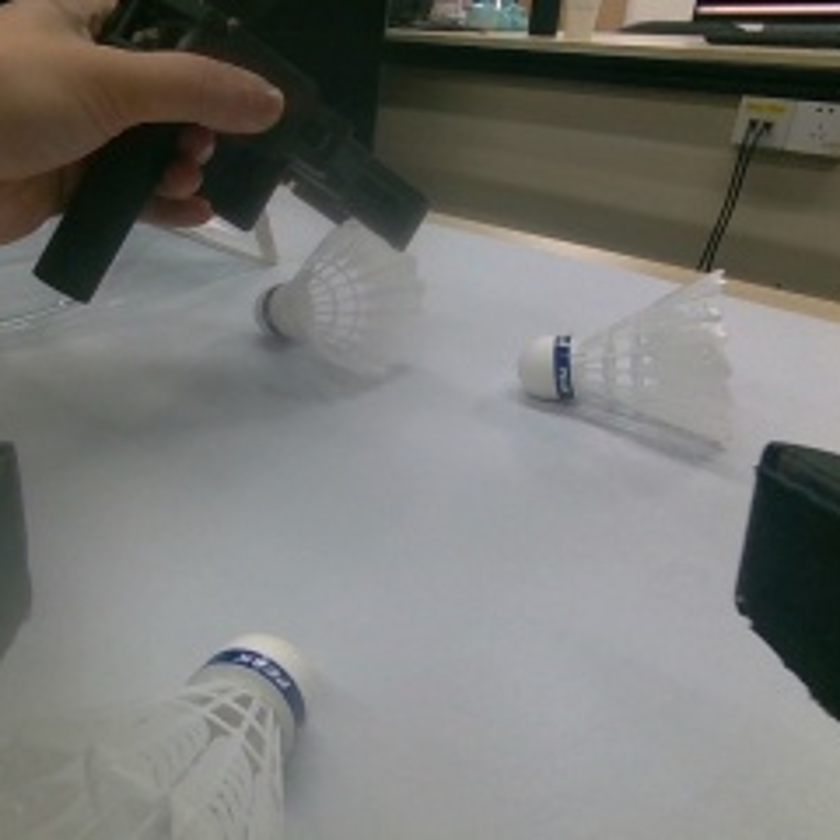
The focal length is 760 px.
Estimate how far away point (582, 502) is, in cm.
25.2
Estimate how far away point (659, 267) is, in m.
0.531
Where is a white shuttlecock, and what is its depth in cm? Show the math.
Location: (344, 309)
Edges: (299, 271), (406, 322)
Span in the image = √((406 − 299)² + (322 − 271)²) = 119 px
Physical span ≈ 5.4 cm
Distance = focal length × physical span ÷ span in the image = 760 × 5.4 ÷ 119 = 34.5 cm
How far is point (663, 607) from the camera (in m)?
0.208
